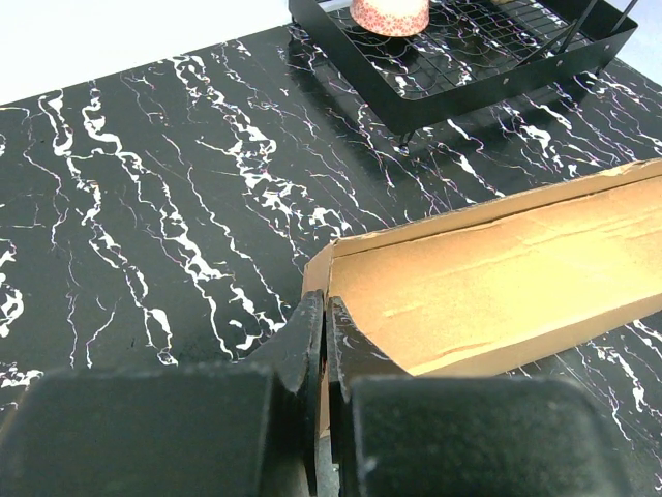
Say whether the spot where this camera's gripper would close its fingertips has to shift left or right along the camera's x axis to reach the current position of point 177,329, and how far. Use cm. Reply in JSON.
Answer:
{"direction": "left", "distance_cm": 13.1}

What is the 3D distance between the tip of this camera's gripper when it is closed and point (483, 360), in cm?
7.9

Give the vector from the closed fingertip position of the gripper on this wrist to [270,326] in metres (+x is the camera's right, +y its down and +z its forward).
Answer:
(-0.052, 0.046, 0.204)

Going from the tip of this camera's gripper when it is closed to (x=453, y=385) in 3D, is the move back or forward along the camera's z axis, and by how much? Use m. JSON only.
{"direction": "back", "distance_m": 0.115}

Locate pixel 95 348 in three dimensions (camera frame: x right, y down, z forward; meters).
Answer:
(-0.195, 0.079, 0.330)

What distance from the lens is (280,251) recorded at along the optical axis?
39.3cm

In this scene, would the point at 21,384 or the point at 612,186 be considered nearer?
the point at 612,186

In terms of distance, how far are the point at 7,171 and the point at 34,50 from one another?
15.6cm

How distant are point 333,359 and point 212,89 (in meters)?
0.498

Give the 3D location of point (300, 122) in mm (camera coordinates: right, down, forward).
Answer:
(-39, -157, 488)

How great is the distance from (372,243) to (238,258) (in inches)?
8.83

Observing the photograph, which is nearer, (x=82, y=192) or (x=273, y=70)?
(x=82, y=192)

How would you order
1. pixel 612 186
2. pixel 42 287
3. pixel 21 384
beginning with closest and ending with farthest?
pixel 612 186 < pixel 21 384 < pixel 42 287

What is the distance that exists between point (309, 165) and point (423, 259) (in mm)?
289

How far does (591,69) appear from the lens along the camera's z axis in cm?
60.4

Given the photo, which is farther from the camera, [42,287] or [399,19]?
[399,19]

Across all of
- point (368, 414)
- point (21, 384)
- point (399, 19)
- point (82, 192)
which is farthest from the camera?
point (399, 19)

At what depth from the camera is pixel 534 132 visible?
519mm

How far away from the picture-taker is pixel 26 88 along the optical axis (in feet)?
1.548

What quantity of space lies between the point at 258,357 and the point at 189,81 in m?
0.510

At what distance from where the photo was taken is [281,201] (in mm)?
424

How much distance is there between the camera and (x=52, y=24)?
0.450 meters

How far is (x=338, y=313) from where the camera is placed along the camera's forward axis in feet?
0.397

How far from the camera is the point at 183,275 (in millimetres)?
370

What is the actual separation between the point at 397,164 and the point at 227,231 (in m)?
0.209

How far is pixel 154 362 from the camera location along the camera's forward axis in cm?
32.8

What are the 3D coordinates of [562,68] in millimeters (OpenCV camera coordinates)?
(304, -243, 528)
